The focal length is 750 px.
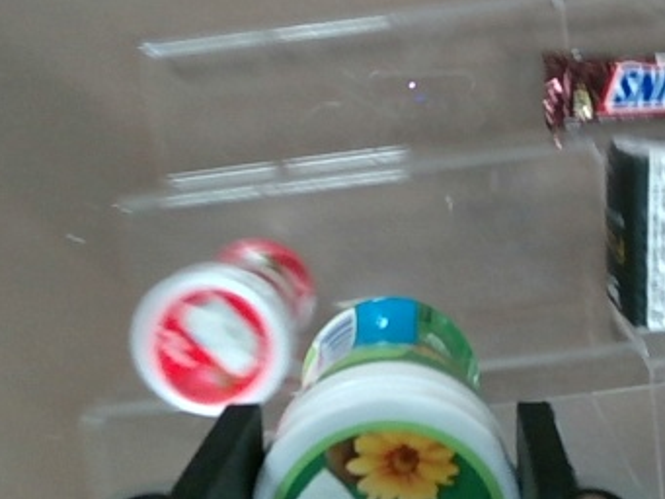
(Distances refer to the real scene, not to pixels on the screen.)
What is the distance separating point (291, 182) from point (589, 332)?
0.20m

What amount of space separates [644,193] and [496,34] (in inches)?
6.70

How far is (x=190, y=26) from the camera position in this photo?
443 millimetres

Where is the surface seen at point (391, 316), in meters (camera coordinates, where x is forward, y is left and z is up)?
(0.207, -0.016, -0.018)

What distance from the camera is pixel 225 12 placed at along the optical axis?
43.9 centimetres

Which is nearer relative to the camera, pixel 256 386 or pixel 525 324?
pixel 256 386

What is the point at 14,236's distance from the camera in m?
0.48

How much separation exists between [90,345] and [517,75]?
0.30m

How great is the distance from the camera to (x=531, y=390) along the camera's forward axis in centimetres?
34.6

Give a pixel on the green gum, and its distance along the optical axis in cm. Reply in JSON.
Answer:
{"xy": [389, 494], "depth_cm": 14.5}

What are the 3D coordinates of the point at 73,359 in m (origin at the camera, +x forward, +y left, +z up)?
(0.489, 0.155, -0.065)

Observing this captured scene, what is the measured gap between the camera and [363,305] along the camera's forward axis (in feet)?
0.71

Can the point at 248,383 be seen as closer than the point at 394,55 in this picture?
Yes

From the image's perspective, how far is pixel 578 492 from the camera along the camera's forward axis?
4.30 inches

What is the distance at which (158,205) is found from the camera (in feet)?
1.52

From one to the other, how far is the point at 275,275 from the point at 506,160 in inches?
6.90

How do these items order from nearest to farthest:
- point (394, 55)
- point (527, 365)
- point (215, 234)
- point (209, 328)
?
point (209, 328), point (527, 365), point (394, 55), point (215, 234)

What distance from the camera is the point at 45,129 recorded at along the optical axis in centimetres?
46.5
